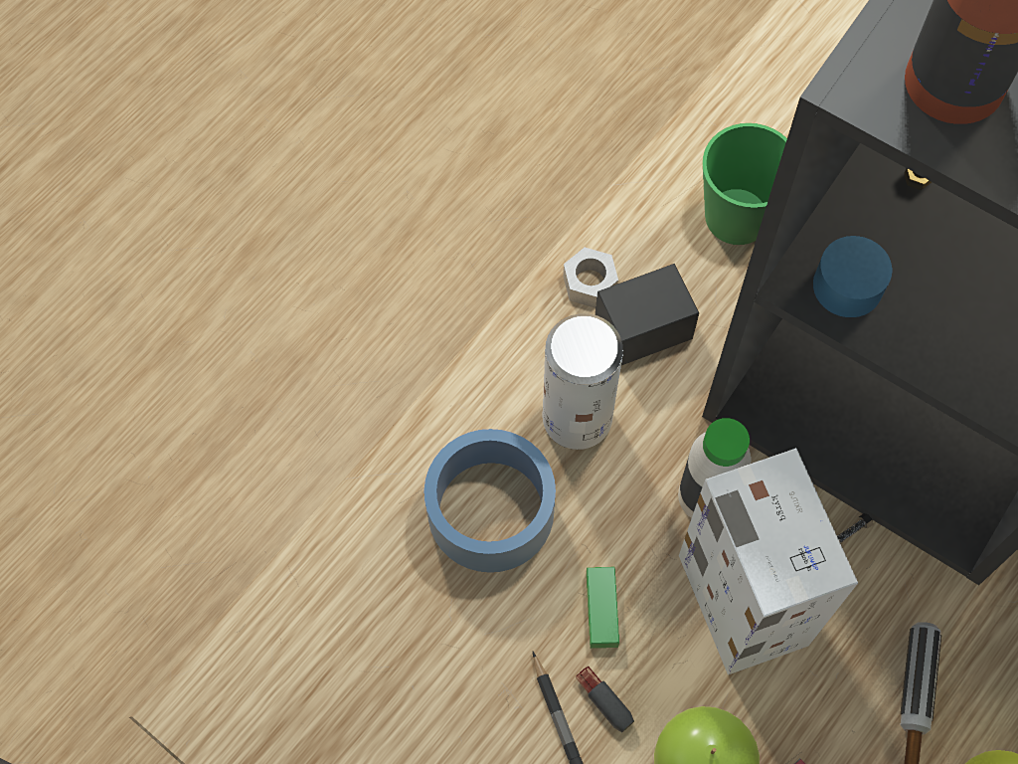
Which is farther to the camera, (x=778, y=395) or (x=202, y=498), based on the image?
(x=202, y=498)

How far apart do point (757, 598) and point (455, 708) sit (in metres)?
0.257

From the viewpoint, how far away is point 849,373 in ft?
3.731

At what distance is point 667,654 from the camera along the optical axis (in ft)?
3.493

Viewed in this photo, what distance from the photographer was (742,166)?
3.883 ft

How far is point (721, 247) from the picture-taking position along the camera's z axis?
1.192 metres

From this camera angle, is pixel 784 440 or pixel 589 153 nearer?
pixel 784 440

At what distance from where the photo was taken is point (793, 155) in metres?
0.784

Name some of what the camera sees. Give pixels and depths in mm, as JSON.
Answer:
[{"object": "nut", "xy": [589, 264], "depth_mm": 1175}, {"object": "screwdriver", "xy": [920, 685], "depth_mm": 1033}]

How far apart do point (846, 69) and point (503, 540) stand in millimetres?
439

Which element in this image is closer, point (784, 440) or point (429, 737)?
point (429, 737)

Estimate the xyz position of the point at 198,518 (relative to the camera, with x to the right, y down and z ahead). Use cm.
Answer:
(-40.8, 18.0, 196.0)

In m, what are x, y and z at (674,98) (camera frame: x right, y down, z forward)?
(0.245, -0.419, 2.209)

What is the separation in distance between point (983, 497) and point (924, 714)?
17.3cm

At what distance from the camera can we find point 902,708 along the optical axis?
1.035 meters

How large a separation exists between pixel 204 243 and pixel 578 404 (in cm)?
120.3

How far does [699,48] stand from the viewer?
224.4 cm

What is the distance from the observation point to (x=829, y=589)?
908 mm
